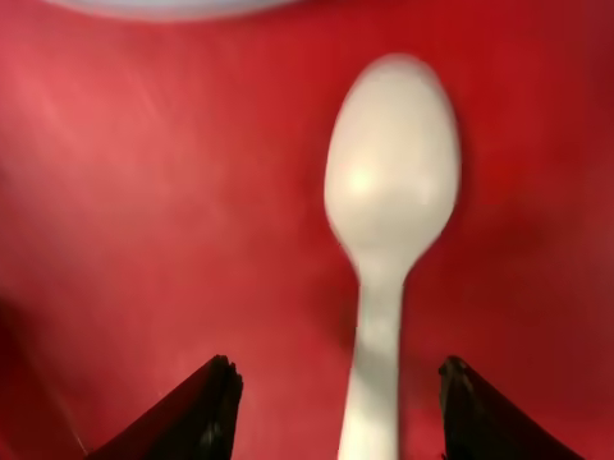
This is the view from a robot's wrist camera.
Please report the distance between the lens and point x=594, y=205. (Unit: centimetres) 10.9 cm
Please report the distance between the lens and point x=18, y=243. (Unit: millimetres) 138 mm
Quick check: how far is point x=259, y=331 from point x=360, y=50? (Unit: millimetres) 89 mm
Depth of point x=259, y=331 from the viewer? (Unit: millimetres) 135 mm
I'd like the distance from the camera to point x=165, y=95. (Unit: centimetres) 11.8 cm
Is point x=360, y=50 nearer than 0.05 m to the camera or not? no
